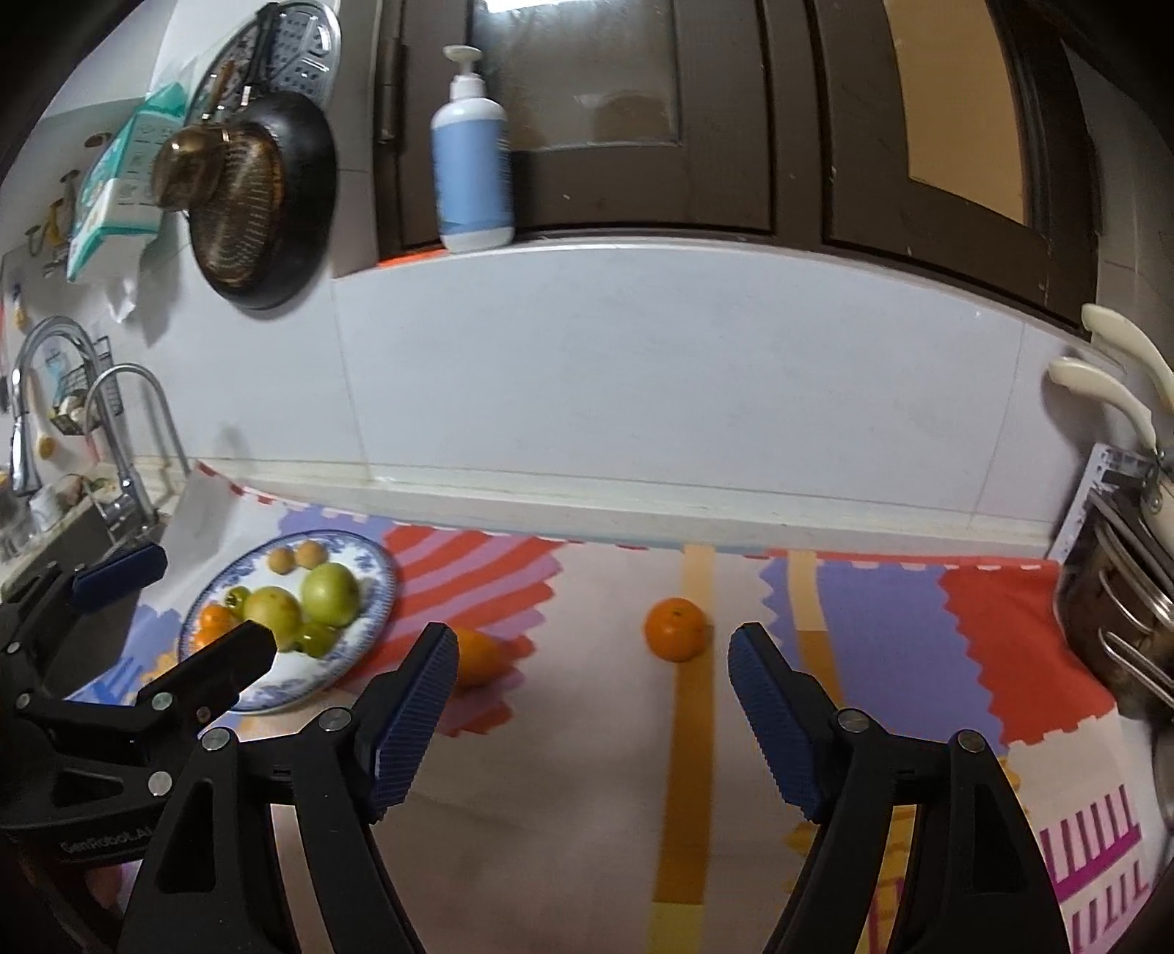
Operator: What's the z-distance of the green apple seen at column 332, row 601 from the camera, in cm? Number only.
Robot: 28.1
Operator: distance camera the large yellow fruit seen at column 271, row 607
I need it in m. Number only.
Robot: 0.256
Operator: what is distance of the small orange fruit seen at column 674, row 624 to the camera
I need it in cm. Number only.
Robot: 27.0
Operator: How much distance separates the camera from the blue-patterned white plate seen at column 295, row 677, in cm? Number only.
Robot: 24.7
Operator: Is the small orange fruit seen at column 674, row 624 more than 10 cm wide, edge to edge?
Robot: No
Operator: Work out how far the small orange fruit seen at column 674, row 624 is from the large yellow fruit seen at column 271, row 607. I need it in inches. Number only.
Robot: 11.0
